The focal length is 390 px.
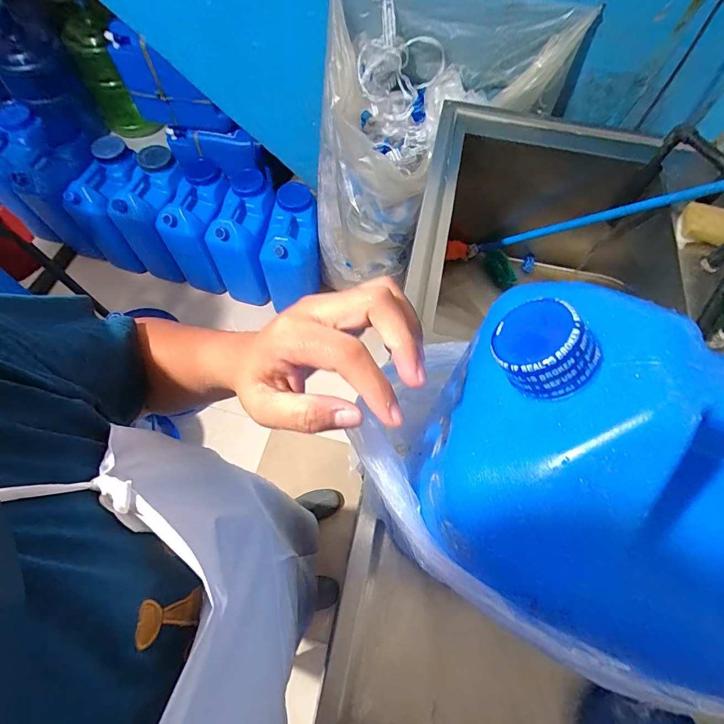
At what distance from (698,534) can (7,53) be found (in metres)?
2.486

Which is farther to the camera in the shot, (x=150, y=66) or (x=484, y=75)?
(x=150, y=66)

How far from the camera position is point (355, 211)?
3.648 ft

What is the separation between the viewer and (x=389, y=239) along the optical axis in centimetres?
113.7

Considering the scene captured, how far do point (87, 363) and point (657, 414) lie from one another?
37.1cm

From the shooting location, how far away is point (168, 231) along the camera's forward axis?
1365 millimetres

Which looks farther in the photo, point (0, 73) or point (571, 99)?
point (0, 73)

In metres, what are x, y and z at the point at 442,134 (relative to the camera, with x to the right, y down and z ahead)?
(0.177, -0.501, 0.853)

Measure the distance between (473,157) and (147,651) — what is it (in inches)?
42.32

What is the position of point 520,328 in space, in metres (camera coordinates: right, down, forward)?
(0.070, -0.015, 0.171)

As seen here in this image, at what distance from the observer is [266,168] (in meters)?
1.759

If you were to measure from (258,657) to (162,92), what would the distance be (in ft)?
6.278

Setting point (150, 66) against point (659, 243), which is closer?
point (659, 243)

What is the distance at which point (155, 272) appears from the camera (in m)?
1.692

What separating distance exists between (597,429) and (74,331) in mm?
352

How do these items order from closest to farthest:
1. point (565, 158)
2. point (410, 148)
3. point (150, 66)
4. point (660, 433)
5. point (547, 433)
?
point (660, 433), point (547, 433), point (565, 158), point (410, 148), point (150, 66)

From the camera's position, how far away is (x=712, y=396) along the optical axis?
14.5cm

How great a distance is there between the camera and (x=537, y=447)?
0.172 meters

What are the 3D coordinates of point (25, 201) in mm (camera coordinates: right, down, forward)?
(-1265, -603, 1454)

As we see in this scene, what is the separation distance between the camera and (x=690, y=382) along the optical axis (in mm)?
147

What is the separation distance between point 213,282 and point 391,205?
0.853 m

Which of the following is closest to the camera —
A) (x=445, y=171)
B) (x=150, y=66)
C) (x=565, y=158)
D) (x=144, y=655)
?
(x=144, y=655)

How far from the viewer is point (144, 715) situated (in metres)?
0.184
